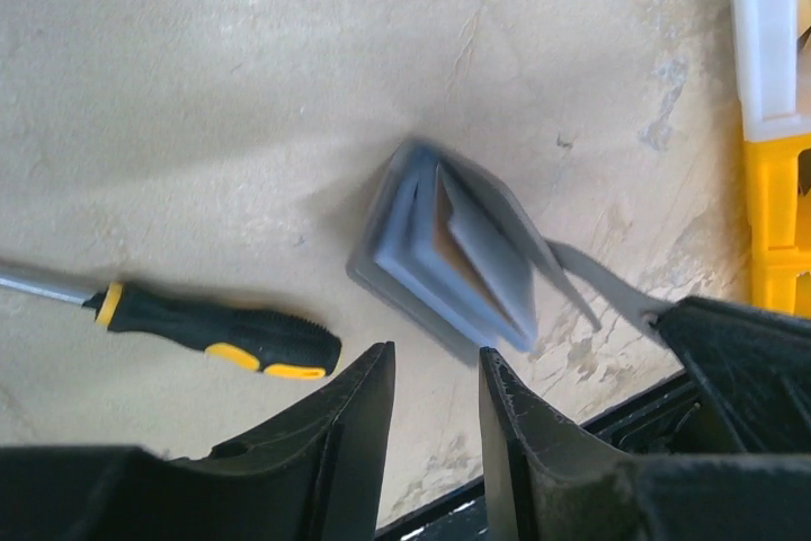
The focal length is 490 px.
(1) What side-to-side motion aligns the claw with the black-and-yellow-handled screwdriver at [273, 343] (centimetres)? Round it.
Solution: left 8 centimetres
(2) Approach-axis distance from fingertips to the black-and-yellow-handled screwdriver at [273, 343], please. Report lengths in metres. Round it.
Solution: 0.04 metres
